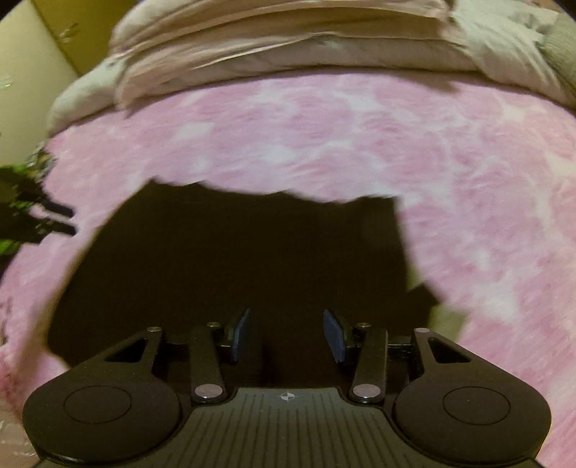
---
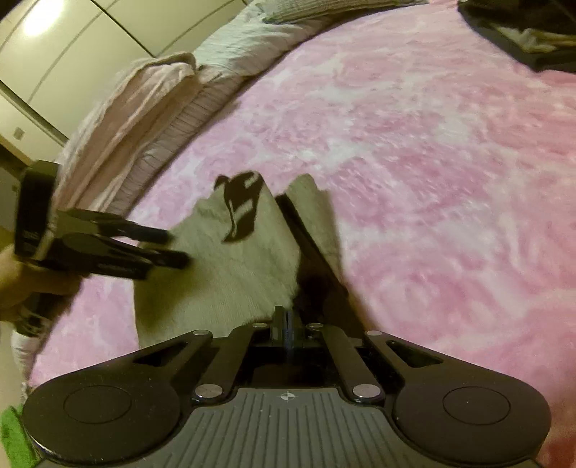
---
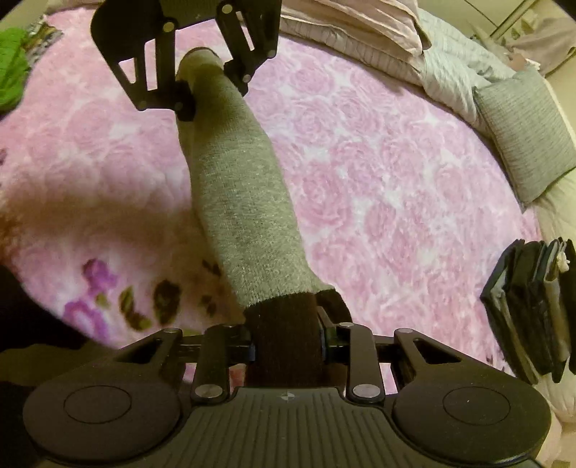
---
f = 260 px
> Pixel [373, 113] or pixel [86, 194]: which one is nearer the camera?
pixel [86, 194]
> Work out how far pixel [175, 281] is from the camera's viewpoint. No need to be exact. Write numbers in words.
fourteen inches
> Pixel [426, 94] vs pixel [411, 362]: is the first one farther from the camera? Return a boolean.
true
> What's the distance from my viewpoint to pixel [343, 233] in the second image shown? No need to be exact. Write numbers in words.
nine inches
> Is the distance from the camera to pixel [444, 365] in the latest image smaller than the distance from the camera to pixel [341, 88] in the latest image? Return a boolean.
true
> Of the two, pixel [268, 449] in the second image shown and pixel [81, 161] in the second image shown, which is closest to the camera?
pixel [268, 449] in the second image shown
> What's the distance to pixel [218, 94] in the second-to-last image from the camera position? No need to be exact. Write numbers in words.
twenty inches
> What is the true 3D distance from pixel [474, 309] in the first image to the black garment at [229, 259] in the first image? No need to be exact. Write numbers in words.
nine inches
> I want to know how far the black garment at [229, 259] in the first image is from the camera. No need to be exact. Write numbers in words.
ten inches
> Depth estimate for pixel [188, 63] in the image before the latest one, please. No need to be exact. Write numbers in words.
seventeen inches
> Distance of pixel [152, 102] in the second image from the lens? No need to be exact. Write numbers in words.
eighteen inches
